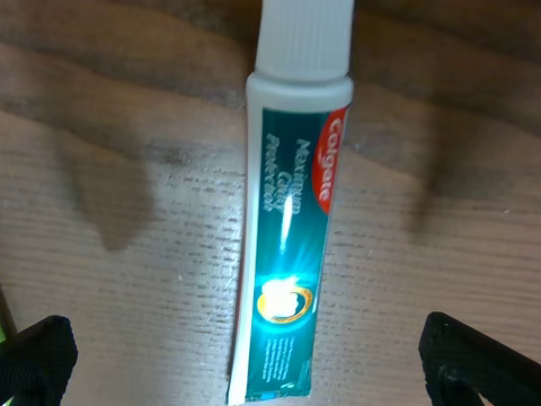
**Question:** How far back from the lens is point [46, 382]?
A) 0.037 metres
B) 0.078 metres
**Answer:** B) 0.078 metres

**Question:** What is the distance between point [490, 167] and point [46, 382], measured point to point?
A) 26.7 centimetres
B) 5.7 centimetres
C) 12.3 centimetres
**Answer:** C) 12.3 centimetres

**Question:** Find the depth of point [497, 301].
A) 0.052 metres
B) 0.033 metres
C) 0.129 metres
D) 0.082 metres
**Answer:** C) 0.129 metres

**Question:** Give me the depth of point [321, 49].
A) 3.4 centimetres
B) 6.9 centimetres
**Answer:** B) 6.9 centimetres

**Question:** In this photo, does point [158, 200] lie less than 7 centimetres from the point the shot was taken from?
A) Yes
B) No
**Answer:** B) No

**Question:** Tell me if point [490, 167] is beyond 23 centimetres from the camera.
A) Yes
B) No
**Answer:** B) No

